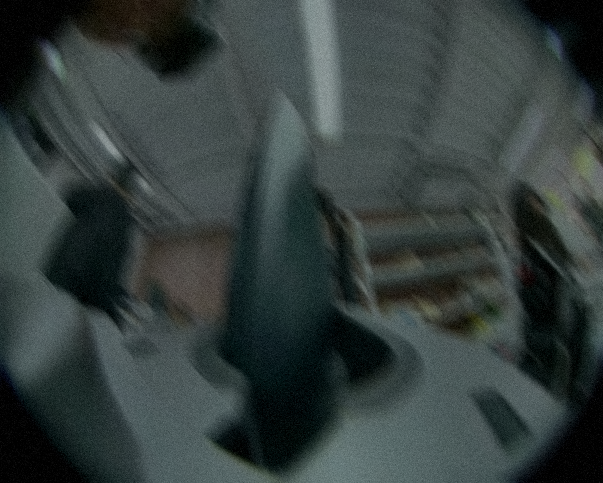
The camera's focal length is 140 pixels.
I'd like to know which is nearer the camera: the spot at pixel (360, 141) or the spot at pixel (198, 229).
The spot at pixel (360, 141).
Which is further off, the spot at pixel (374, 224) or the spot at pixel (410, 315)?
The spot at pixel (374, 224).
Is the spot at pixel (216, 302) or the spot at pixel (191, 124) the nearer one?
The spot at pixel (191, 124).
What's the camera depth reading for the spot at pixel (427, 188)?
1.58 m.
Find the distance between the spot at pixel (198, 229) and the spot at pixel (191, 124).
1.84 m.
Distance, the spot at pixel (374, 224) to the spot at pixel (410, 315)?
1.37 m.
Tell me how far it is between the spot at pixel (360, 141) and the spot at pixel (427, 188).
1.18 m.
